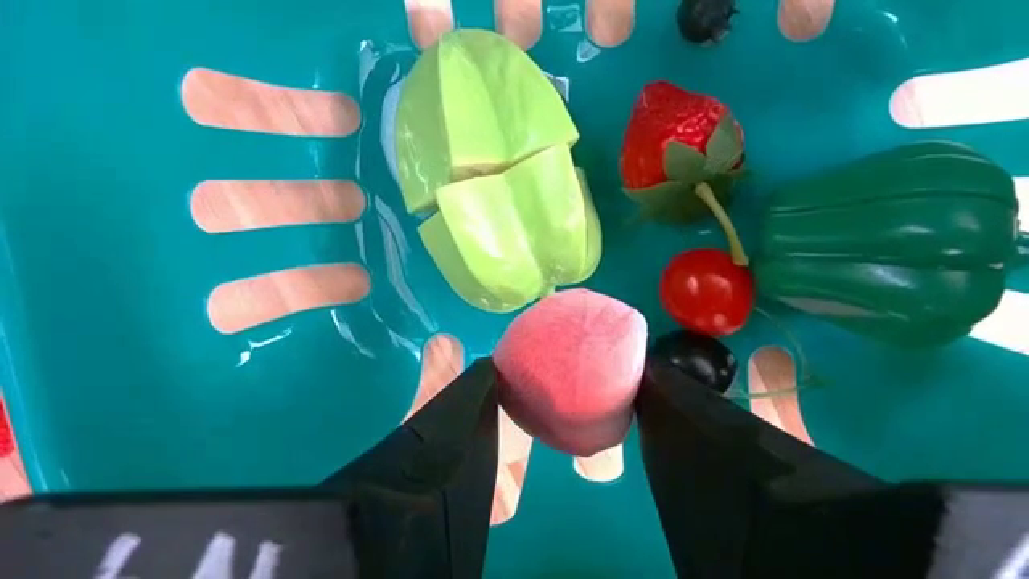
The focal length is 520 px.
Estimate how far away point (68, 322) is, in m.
0.099
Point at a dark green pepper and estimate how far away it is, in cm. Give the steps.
Pixel: (894, 243)
Edges: (866, 158), (912, 344)
Apparent size = √((912 − 866)² + (344 − 158)²) = 192 px
True size ≈ 4.5 cm
Distance from the camera = focal length × true size ÷ apparent size = 520 × 4.5 ÷ 192 = 12.2 cm
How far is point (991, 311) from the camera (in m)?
0.111
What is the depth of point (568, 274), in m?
0.127
